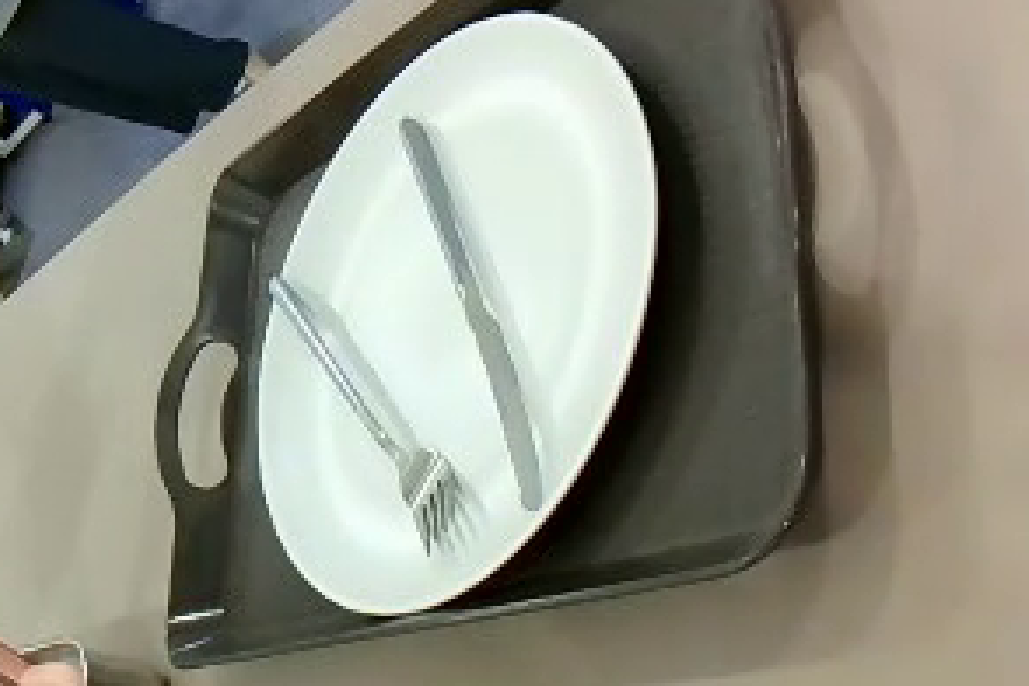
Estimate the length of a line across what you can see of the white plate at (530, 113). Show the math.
Actual span: about 25.5 cm
Opposite edges: (347, 607), (566, 23)
Span in pixels = sqrt((566 - 347)^2 + (607 - 23)^2) = 624 px
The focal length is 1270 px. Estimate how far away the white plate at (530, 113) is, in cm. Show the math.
Distance = focal length * actual span / span in pixels = 1270 * 25.5 / 624 = 51.9 cm
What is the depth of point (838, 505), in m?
0.363
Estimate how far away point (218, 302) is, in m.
0.692
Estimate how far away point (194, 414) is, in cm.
72.9
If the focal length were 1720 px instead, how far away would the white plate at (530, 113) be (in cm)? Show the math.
Distance = focal length * actual span / span in pixels = 1720 * 25.5 / 624 = 70.3 cm
